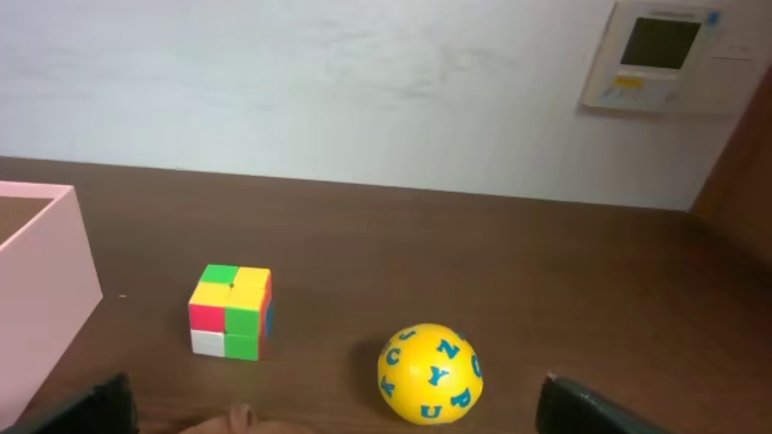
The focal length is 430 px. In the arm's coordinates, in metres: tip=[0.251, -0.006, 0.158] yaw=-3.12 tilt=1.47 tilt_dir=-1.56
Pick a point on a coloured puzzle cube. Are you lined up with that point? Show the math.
Coloured puzzle cube: pixel (232, 297)
Spot straight below the gripper: below the image
Error right in the image ≈ -0.069 m
Error up in the image ≈ 0.177 m
Image right, in the arm's axes = (cos(yaw), sin(yaw)) = (cos(-3.12), sin(-3.12)) = (-1.000, -0.022)
Image up, in the arm's axes = (-sin(yaw), cos(yaw)) = (0.022, -1.000)
Move = error right × image right + error up × image up = -0.069 × (-1.000, -0.022) + 0.177 × (0.022, -1.000) = (0.073, -0.175) m
Goal = tip + move = (0.251, -0.006) + (0.073, -0.175) = (0.324, -0.181) m
Length of the move = √(0.073² + (-0.175)²) = 0.190 m
Lined up (within 0.02 m)? 0.190 ≥ 0.02, so no
